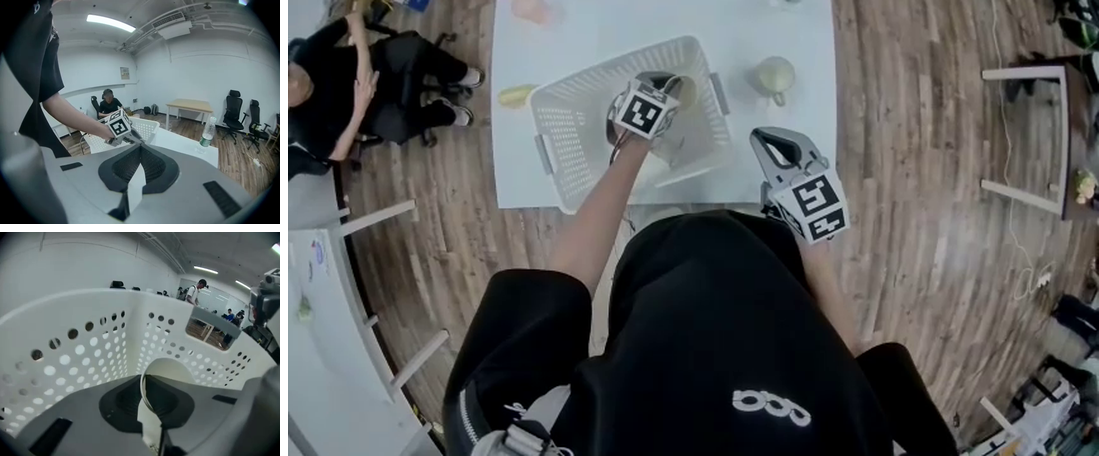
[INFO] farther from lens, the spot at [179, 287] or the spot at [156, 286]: spot at [179, 287]
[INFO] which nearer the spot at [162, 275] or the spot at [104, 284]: spot at [104, 284]
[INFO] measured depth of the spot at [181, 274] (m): 3.58
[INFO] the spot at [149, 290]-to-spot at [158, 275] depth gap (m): 2.36
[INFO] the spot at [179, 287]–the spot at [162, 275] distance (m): 2.09
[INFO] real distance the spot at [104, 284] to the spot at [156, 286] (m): 2.52
